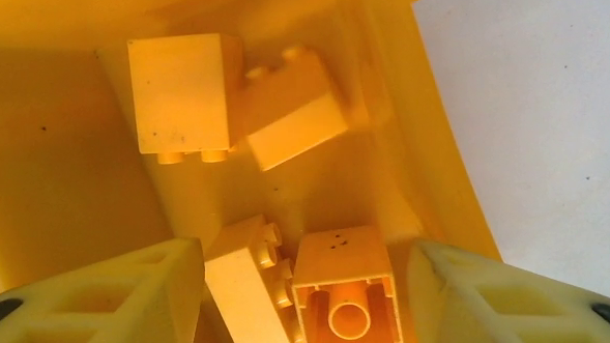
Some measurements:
Would lining up on the yellow bin located at (63, 174) mean heading right?
A) Yes
B) No

B

fingertips to the yellow bin located at (63, 174), forward component along the tool axis only?
A) 1.6 cm
B) 0.8 cm
C) 7.1 cm
D) 3.4 cm

D

